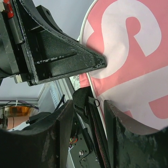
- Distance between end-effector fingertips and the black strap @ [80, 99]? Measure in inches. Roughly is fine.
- ~1 inch
